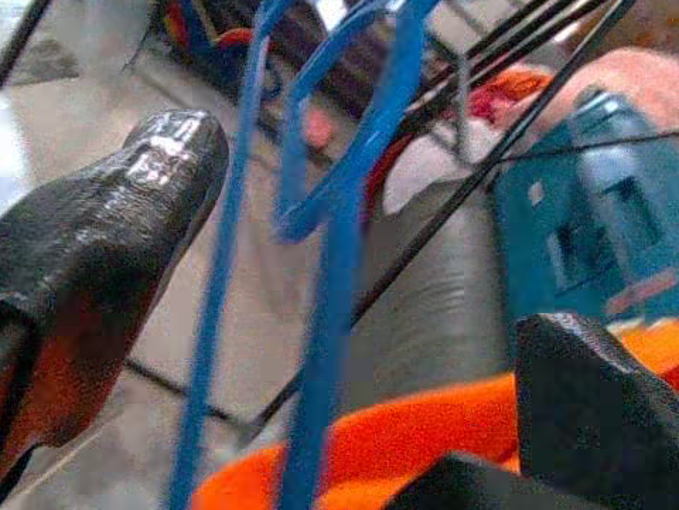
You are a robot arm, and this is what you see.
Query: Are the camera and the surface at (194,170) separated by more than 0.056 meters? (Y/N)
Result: Y
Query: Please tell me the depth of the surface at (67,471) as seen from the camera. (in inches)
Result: 29.3 inches
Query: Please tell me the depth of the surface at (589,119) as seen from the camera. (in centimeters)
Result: 88.4 centimeters
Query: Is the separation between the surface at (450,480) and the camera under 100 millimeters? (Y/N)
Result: Y
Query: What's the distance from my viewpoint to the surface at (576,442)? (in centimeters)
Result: 9.0 centimeters
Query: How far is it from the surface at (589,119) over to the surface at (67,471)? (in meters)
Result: 0.889 meters
